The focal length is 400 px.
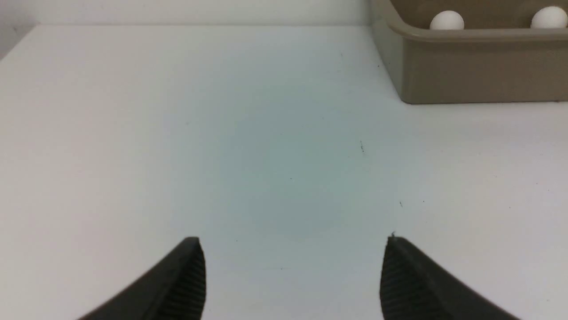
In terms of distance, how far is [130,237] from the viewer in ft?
0.966

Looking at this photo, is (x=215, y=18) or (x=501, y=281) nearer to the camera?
(x=501, y=281)

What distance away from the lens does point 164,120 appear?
1.304ft

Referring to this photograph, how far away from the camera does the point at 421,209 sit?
1.034 feet

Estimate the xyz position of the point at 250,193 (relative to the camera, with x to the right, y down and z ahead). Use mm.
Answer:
(-29, 23, 326)

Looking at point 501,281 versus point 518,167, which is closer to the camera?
point 501,281

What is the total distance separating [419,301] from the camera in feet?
0.301

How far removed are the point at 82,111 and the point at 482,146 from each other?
1.280 feet

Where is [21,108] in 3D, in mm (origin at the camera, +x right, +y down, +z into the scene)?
(-269, -58, 410)

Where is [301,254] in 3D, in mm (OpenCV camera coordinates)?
(11, 63, 284)

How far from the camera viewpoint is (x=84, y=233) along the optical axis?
0.297m

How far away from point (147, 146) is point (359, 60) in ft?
0.890

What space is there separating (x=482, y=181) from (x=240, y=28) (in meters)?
0.373

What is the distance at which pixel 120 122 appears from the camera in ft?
1.294

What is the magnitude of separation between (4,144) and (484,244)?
16.38 inches

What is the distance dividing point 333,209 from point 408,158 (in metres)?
0.094

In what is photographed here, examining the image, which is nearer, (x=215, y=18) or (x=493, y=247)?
(x=493, y=247)

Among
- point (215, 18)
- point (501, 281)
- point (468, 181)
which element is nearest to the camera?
point (501, 281)

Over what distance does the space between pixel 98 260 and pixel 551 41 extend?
405 mm

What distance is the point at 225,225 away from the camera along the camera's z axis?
30.3 centimetres

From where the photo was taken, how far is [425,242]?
292mm

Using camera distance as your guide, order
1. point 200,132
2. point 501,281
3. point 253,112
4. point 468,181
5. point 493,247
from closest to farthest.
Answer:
1. point 501,281
2. point 493,247
3. point 468,181
4. point 200,132
5. point 253,112

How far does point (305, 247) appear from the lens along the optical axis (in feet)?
0.947
